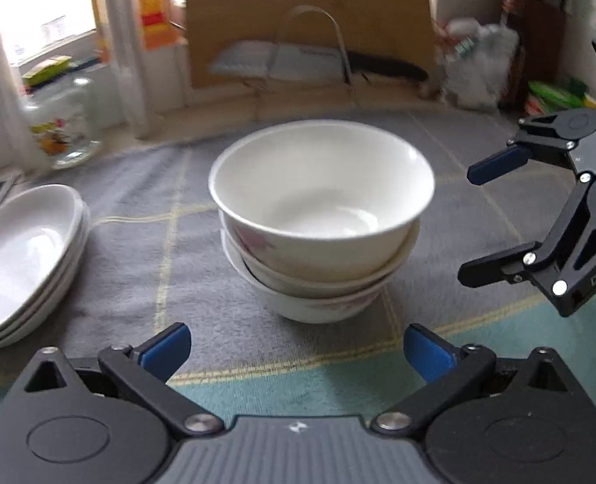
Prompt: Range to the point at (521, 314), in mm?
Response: Looks like 199 millimeters.

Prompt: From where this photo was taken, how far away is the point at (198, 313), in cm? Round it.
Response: The point at (198, 313) sits about 21 centimeters away.

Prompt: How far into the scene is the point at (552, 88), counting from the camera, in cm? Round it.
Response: Estimated at 38 centimeters.

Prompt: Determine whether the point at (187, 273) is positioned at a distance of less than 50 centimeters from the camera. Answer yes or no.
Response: yes

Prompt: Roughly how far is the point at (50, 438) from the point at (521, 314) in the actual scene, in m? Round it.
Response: That's roughly 0.27 meters.

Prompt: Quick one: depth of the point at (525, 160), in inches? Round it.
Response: About 8 inches from the camera.

